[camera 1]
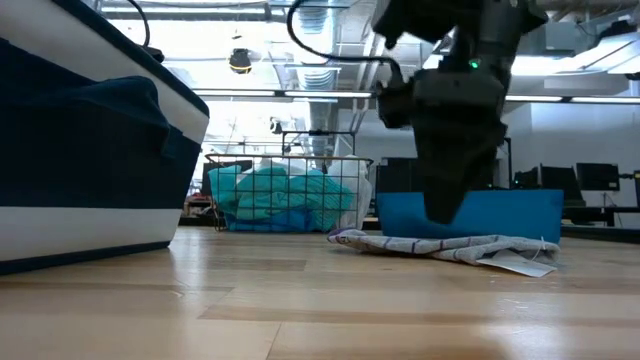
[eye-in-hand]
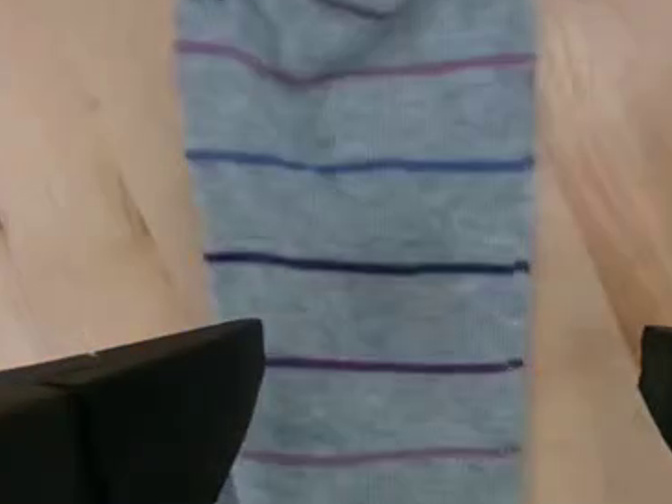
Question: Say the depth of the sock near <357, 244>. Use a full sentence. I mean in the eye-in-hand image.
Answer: From the lens, the sock near <357, 244> is about 5.3 inches away.

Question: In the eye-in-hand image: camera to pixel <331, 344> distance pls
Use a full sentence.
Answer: Relative to the camera, pixel <331, 344> sits at a depth of 5.4 inches.

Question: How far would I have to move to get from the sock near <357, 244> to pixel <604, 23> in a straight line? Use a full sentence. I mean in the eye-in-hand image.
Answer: distance from the sock near <357, 244> to pixel <604, 23> is roughly 2.9 inches

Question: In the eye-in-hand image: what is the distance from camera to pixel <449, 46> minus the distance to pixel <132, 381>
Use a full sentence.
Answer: The offset in depth of pixel <449, 46> relative to pixel <132, 381> is 2.1 inches.

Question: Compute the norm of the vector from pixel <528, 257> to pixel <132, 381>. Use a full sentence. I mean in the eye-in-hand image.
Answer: A straight line from pixel <528, 257> to pixel <132, 381> would be 3.5 inches long.

